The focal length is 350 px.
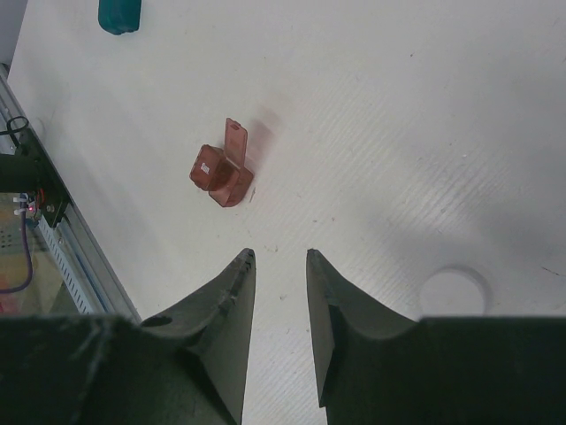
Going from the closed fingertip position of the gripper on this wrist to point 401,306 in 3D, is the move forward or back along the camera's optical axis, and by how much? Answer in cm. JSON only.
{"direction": "forward", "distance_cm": 10.0}

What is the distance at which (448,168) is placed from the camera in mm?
230

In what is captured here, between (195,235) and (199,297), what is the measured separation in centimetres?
28.9

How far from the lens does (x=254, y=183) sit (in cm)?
32.5

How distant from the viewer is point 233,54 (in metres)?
0.336

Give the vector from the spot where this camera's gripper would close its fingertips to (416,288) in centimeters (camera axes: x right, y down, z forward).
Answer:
(9.5, 3.4, 9.5)

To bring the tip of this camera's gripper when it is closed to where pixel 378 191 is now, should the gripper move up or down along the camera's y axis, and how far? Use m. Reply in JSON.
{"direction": "up", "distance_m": 0.035}

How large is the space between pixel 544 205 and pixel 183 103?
0.339 meters

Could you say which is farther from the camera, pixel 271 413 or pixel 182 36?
pixel 182 36

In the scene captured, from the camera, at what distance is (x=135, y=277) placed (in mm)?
434

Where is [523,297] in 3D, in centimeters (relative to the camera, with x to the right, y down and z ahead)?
(14.6, 5.1, 20.8)

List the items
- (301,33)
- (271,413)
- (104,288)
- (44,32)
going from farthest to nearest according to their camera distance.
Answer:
(44,32) → (104,288) → (271,413) → (301,33)

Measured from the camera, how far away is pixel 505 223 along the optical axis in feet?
0.698

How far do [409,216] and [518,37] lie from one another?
12.7 centimetres

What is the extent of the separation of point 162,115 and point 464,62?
31.4cm

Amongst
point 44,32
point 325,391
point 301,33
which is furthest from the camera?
point 44,32

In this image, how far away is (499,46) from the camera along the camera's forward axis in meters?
0.213

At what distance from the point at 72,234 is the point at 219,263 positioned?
0.317m

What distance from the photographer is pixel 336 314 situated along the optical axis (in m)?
0.079

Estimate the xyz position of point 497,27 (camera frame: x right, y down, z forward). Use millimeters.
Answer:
(133, -117, 213)

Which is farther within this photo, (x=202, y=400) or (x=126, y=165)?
(x=126, y=165)

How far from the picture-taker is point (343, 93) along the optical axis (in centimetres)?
27.2

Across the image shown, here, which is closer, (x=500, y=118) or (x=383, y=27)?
(x=500, y=118)

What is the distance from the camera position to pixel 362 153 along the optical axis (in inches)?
10.42

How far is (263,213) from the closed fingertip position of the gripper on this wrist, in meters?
0.172

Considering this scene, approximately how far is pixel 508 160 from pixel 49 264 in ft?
2.177

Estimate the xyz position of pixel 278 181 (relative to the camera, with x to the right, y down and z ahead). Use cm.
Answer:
(-0.6, -3.0, 31.0)
